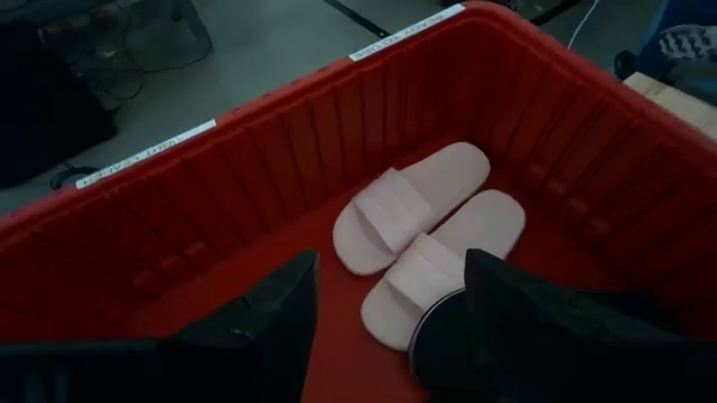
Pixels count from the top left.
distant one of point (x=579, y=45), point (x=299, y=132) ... point (x=579, y=45)
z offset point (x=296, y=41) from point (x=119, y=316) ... 1.9 meters
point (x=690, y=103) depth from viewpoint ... 0.6 meters
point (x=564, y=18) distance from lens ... 2.2 meters
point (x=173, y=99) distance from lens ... 2.1 meters
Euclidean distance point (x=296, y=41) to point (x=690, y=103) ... 2.2 meters
